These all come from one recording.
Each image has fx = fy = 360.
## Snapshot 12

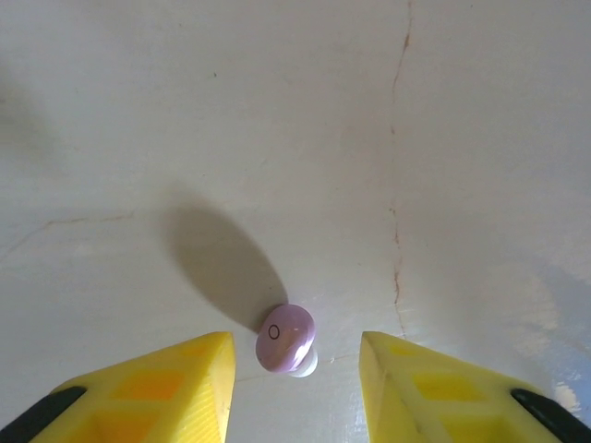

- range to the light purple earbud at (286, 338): 106 mm.
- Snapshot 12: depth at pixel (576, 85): 115 mm.
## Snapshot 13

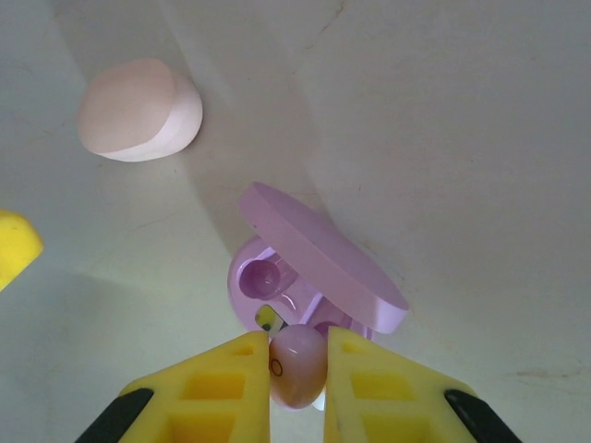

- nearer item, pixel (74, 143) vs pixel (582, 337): Pixel (582, 337).
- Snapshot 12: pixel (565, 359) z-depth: 169 mm.
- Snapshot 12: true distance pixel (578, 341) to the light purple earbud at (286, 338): 149 mm.
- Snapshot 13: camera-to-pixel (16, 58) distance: 234 mm.
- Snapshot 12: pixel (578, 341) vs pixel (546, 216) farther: Pixel (578, 341).
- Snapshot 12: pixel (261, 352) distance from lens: 109 mm.
